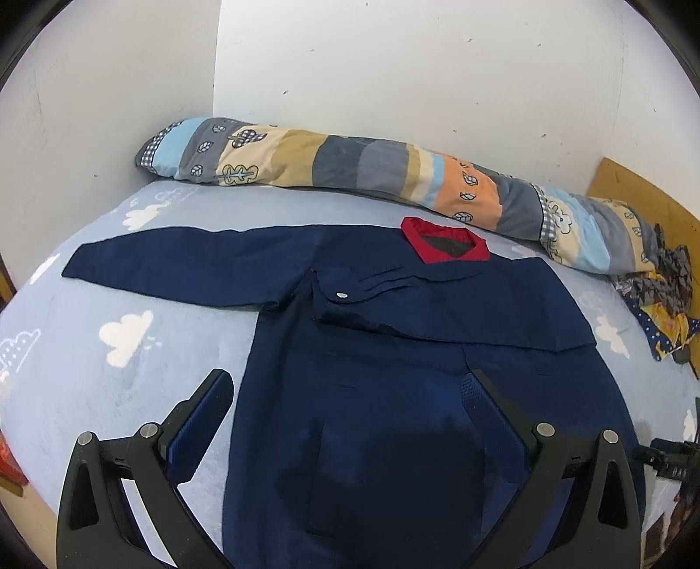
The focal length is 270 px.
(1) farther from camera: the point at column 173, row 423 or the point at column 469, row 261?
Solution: The point at column 469, row 261.
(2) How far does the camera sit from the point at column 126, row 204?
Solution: Approximately 21.0 inches.
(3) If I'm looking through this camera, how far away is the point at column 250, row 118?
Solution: Approximately 38.4 inches.
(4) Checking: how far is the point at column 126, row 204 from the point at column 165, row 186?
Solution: Approximately 5.7 inches.
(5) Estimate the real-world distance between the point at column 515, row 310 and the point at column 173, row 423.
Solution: Approximately 17.3 inches.
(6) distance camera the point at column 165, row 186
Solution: Approximately 25.1 inches.
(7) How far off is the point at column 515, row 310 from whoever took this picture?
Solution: Approximately 14.4 inches.
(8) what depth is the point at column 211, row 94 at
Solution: Approximately 34.3 inches.
